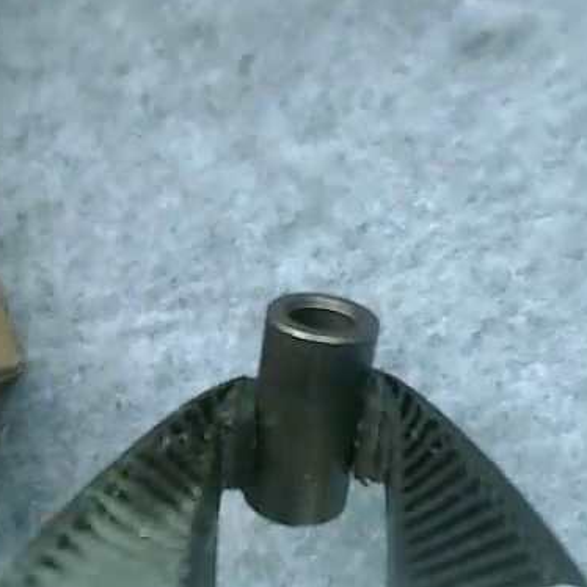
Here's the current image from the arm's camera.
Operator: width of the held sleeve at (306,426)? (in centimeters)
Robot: It's about 1.7 centimeters across.
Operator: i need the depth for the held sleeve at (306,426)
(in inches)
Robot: Depth: 4.3 inches.
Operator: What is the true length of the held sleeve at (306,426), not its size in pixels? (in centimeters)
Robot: About 3.8 centimeters, I think.
